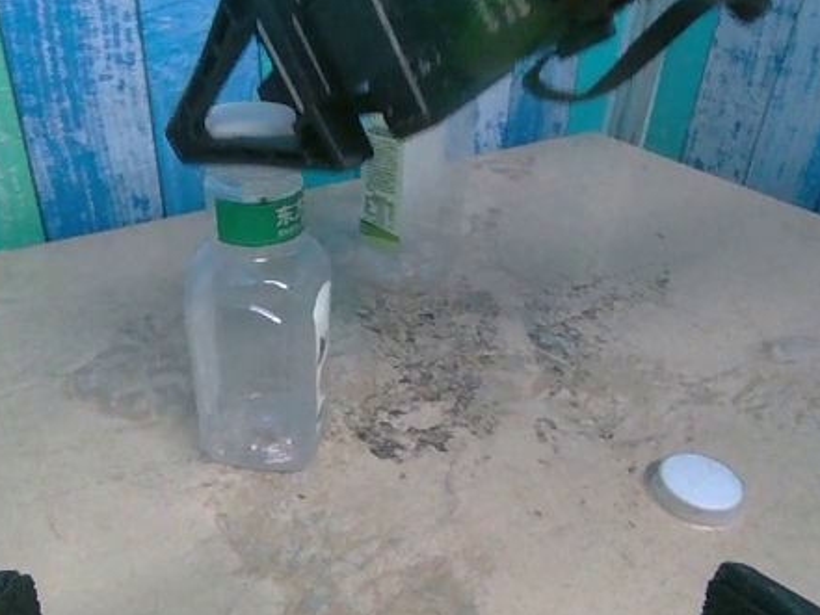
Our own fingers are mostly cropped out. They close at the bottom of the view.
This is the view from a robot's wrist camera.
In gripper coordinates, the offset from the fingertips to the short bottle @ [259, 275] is 4.4 cm left, 3.2 cm down and 20.6 cm forward.
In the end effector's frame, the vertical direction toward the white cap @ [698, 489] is down.
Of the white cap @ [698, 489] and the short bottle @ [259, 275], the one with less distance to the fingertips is the short bottle.
